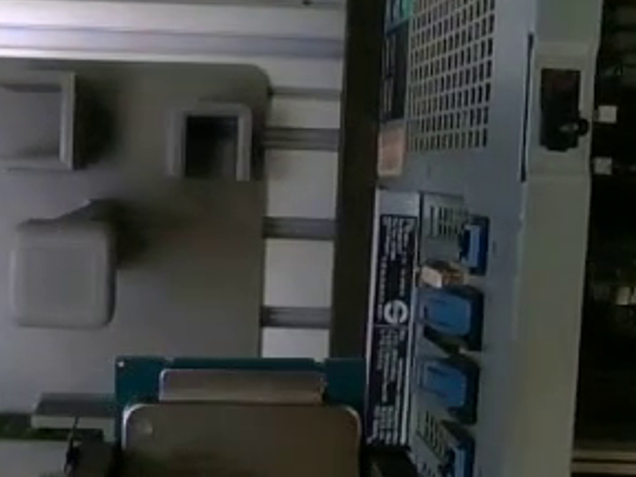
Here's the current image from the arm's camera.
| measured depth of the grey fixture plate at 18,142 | 35.9 centimeters. |
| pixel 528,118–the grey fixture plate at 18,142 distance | 22.5 centimeters. |
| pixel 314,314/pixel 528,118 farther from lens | Pixel 314,314. |
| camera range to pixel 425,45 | 30.9 centimeters. |
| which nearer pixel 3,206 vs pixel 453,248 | Pixel 453,248. |
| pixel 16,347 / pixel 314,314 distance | 13.2 centimeters. |
